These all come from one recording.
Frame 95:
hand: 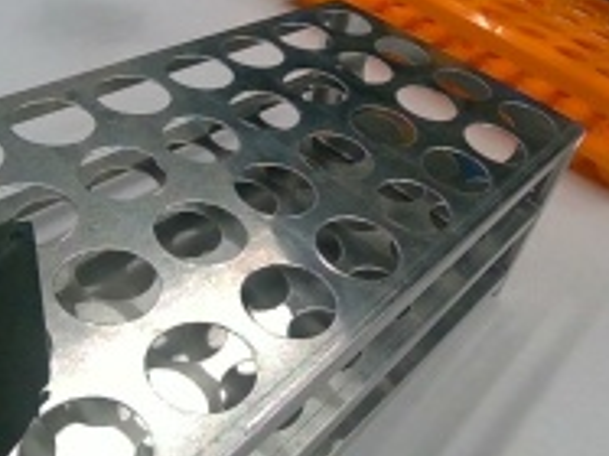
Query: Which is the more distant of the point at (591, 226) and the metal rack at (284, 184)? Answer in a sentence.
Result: Between the point at (591, 226) and the metal rack at (284, 184), the greater distance from the camera belongs to the point at (591, 226).
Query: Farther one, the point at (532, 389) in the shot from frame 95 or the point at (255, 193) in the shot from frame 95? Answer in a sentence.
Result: Seen from the camera, of the point at (532, 389) in the shot from frame 95 and the point at (255, 193) in the shot from frame 95 the further one is the point at (532, 389) in the shot from frame 95.
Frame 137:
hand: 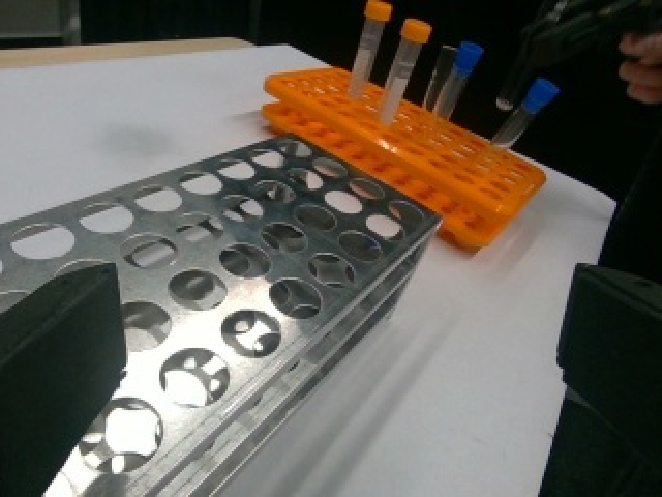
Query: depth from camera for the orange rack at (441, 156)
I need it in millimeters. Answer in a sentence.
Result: Judging by eye, the orange rack at (441, 156) is 372 millimeters from the camera.
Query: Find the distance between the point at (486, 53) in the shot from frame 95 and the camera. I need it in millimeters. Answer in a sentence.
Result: The point at (486, 53) in the shot from frame 95 is at a depth of 363 millimeters.
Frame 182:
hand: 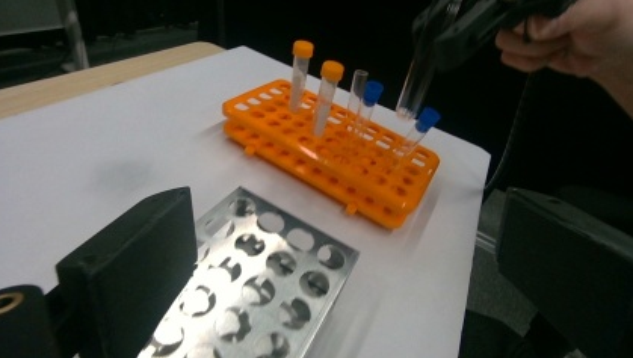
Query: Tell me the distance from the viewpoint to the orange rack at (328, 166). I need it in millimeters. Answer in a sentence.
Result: The orange rack at (328, 166) appears at a camera distance of 335 millimeters.
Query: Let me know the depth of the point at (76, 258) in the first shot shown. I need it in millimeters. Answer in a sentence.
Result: From the lens, the point at (76, 258) in the first shot shown is about 130 millimeters away.
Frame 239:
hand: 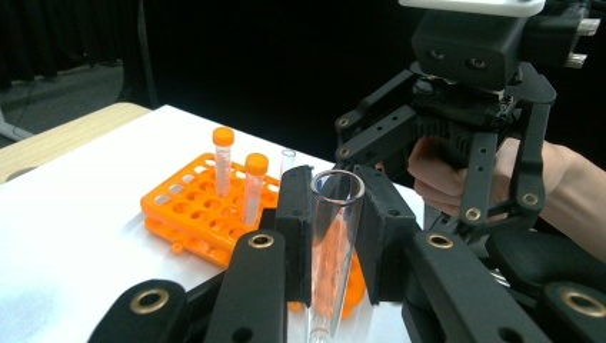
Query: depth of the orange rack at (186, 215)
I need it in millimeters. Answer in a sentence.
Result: The distance between the lens and the orange rack at (186, 215) is 314 millimeters.
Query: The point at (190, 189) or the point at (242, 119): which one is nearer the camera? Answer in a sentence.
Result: Comparing the point at (190, 189) with the point at (242, 119), the nearer to the camera is the point at (190, 189).
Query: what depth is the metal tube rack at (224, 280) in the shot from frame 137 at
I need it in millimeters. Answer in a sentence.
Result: The z-distance from the camera to the metal tube rack at (224, 280) in the shot from frame 137 is 150 millimeters.
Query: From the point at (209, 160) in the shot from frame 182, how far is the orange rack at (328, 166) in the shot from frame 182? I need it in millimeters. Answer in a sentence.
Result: In the real scene, the point at (209, 160) in the shot from frame 182 and the orange rack at (328, 166) in the shot from frame 182 are separated by 138 millimeters, point to point.
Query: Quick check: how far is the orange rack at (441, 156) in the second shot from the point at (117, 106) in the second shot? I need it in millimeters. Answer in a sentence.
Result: The segment joining the orange rack at (441, 156) in the second shot and the point at (117, 106) in the second shot has a length of 282 millimeters.
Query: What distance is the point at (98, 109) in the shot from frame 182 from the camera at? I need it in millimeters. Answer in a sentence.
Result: The range from the camera to the point at (98, 109) in the shot from frame 182 is 396 millimeters.
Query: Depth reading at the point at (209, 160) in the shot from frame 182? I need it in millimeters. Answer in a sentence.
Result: The point at (209, 160) in the shot from frame 182 sits 370 millimeters from the camera.
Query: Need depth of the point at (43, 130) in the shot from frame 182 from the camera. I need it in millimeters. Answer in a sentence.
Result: The depth of the point at (43, 130) in the shot from frame 182 is 347 millimeters.
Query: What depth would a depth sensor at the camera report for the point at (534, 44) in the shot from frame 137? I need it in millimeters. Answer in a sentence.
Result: The range from the camera to the point at (534, 44) in the shot from frame 137 is 333 millimeters.
